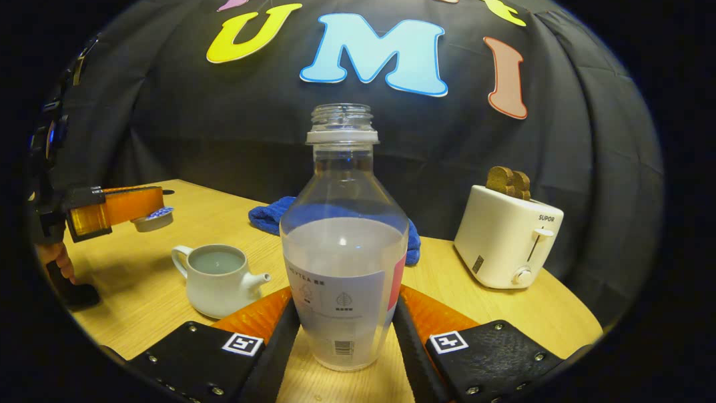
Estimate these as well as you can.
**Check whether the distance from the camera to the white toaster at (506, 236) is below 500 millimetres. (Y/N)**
Y.

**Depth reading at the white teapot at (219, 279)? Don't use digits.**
One hundred twenty-seven millimetres.

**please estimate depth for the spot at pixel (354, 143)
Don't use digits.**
Eighty-four millimetres.

